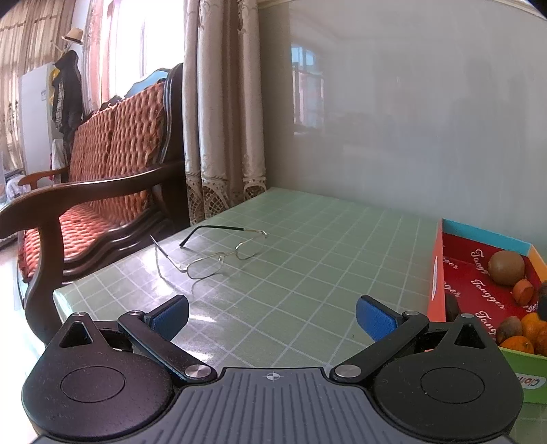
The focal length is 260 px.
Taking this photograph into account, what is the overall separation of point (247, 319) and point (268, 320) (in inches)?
0.80

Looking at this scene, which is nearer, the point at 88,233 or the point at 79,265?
the point at 79,265

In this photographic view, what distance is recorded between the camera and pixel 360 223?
437 millimetres

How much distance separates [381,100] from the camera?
458 mm

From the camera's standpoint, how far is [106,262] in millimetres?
593

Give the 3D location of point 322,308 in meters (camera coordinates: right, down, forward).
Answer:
(0.049, 0.073, 0.247)

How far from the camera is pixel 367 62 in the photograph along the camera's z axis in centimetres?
43.7

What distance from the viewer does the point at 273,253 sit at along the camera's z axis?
1.145ft

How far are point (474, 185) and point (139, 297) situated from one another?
612 millimetres

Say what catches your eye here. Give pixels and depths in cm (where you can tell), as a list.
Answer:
- red-lined box (436,273)
- kiwi (505,267)
- wooden bench (103,191): 50.6 cm

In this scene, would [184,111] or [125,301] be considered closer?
[125,301]

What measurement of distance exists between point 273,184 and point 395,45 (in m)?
0.484

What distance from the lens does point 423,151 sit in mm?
447

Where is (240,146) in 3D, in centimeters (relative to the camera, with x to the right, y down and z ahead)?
(-8.6, -23.6, 63.4)

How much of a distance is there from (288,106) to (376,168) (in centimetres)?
27.1

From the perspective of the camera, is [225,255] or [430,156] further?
[430,156]

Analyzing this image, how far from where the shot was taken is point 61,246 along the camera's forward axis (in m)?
0.456

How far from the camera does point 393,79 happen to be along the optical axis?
422mm
